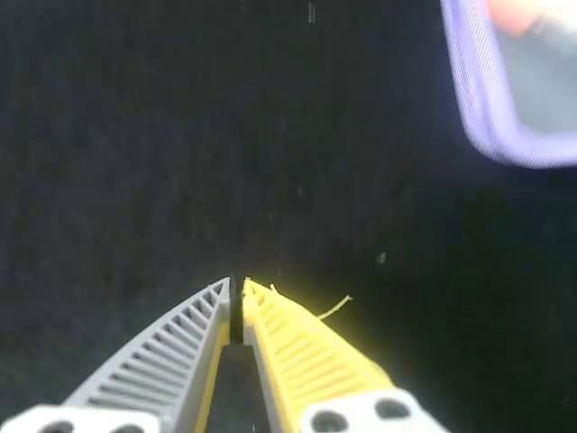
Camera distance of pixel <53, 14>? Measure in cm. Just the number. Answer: 22.3
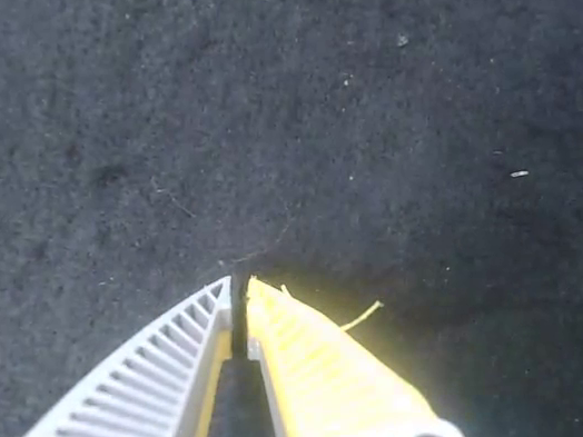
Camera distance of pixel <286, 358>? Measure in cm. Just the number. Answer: 9.8
